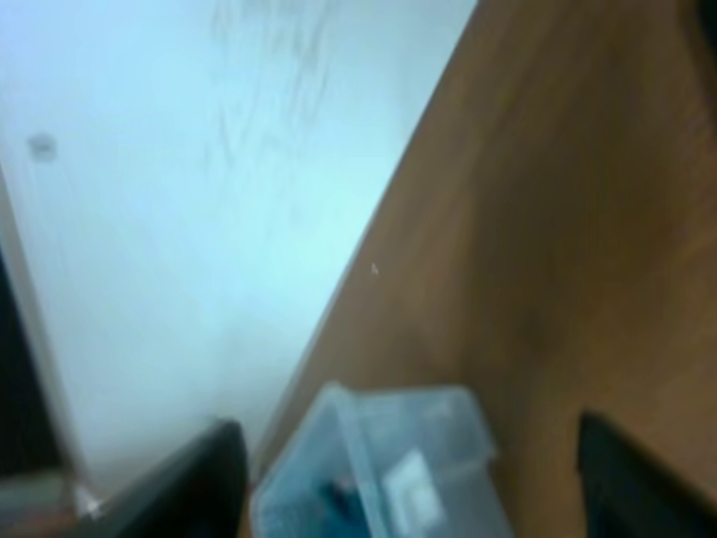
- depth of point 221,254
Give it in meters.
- Roughly 0.593 meters.
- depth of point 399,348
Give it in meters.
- Roughly 0.569 meters.
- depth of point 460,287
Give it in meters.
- Roughly 0.458 meters.
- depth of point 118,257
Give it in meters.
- Roughly 0.544 meters.
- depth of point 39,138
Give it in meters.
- Roughly 0.409 meters.
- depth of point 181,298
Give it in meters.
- Roughly 0.634 meters.
